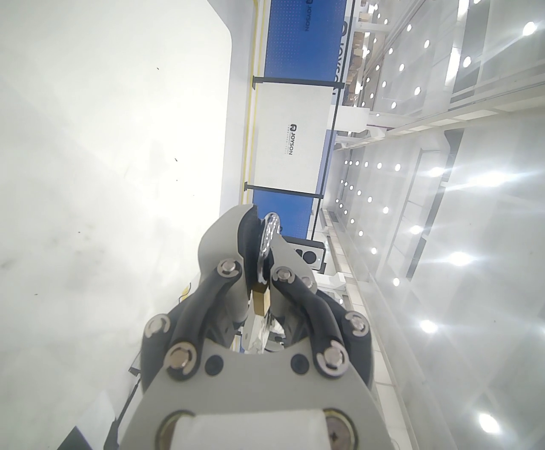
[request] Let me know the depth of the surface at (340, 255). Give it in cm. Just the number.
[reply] 821.9
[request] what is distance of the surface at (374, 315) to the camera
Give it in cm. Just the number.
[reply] 667.6
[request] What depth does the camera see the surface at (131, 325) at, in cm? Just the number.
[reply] 32.8
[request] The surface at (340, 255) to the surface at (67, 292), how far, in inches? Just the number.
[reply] 343.9
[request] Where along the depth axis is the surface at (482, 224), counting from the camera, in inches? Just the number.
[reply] 144.6
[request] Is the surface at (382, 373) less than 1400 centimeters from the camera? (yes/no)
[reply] Yes.
